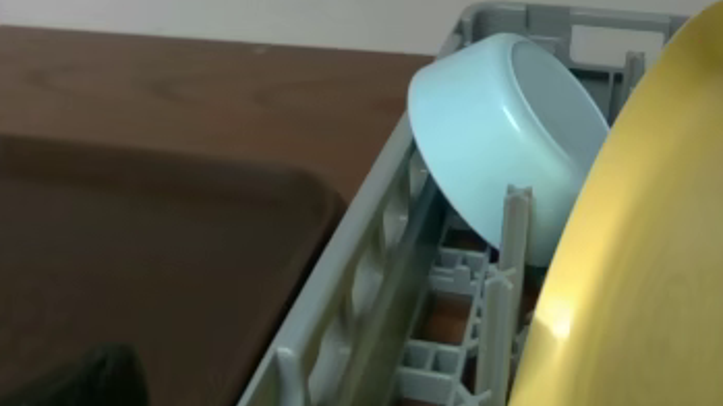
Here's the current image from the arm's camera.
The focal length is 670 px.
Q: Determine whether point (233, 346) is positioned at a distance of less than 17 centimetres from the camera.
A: No.
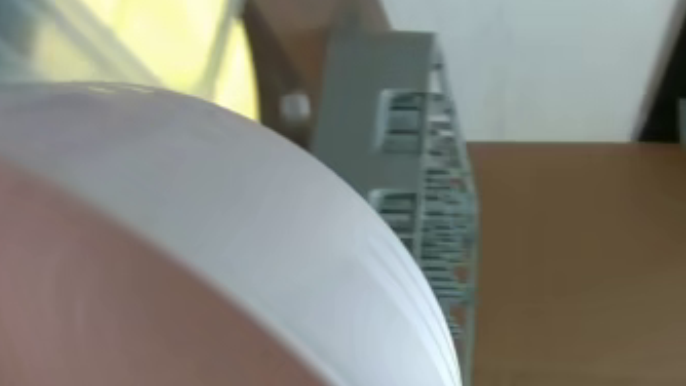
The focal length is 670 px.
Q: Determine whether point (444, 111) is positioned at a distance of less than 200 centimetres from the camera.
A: Yes.
